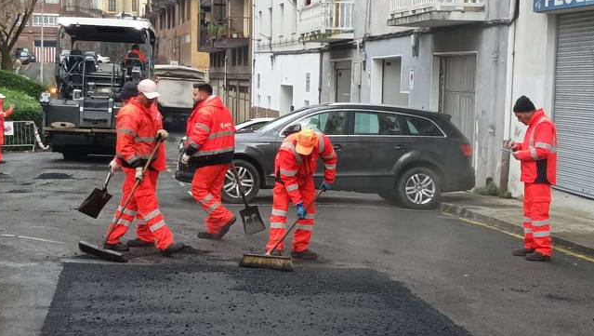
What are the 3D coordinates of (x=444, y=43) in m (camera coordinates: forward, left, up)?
(19.49, -3.19, 2.69)

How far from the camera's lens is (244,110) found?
4441 cm

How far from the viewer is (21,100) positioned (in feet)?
102

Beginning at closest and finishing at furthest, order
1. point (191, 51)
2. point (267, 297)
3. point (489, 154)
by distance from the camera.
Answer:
point (267, 297) < point (489, 154) < point (191, 51)

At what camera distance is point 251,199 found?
13.8 metres

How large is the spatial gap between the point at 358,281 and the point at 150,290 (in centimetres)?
184

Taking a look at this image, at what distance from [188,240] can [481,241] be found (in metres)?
3.54

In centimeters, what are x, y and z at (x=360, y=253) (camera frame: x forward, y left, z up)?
(954, -67, -90)

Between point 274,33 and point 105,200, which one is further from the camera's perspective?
point 274,33

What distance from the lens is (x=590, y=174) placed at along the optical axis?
1427 cm

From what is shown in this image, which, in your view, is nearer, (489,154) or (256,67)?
(489,154)

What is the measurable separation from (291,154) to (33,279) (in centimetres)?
269

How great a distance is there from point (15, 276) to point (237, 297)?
1977 millimetres

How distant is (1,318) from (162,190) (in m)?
8.94

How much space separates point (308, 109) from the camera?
1406 centimetres

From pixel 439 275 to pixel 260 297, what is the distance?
6.81ft

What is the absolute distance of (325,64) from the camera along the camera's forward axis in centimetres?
2906

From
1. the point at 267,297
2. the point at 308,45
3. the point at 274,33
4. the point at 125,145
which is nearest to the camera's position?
the point at 267,297

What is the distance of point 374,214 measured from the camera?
1308 cm

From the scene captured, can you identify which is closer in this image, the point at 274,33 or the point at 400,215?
the point at 400,215

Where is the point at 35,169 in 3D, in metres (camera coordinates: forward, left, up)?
(18.62, 5.37, -0.04)

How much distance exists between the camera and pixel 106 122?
65.9 feet

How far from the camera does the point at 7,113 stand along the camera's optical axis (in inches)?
886
